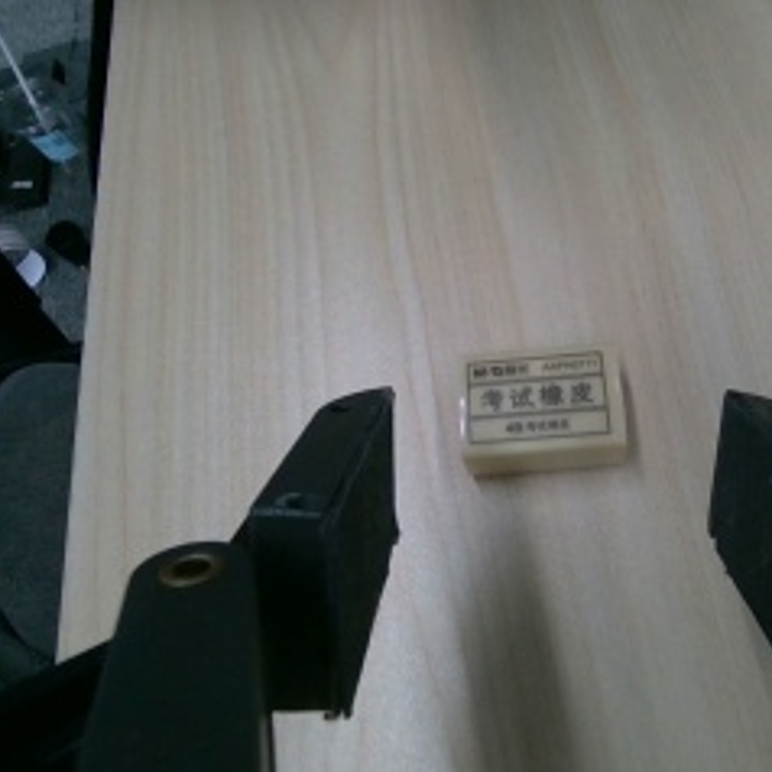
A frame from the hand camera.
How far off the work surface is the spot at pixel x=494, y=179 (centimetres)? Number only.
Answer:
0.0
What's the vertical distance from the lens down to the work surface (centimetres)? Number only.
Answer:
14.1
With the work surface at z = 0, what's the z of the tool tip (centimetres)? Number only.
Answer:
3.5
